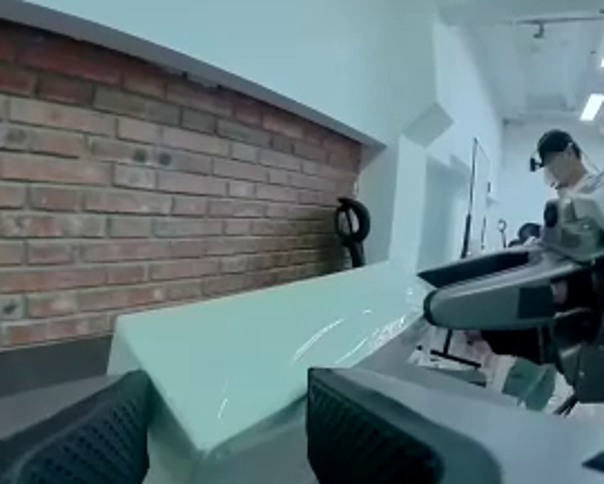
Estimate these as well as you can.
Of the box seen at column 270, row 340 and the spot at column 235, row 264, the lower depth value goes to the box seen at column 270, row 340.
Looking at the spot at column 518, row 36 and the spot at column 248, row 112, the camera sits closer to the spot at column 248, row 112.
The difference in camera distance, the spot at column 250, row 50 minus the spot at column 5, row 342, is 262 mm.
